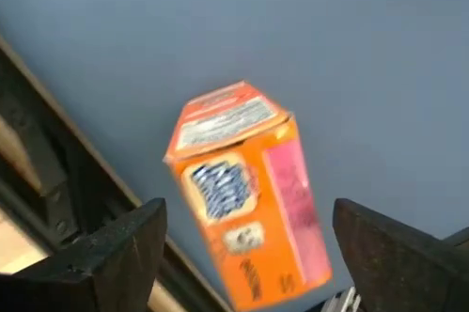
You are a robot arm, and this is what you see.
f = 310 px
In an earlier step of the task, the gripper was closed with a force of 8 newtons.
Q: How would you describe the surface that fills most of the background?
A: A plain, blue-grey surface.
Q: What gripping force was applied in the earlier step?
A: 8 newtons.
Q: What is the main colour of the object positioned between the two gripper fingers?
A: It is mainly orange.
Q: how far do my fingers have to go to hit the box at (x=320, y=258), each way
Give it in m.
A: right by 0.027; down by 0.021; back by 0.000
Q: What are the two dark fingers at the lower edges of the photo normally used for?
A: Gripping and holding objects.
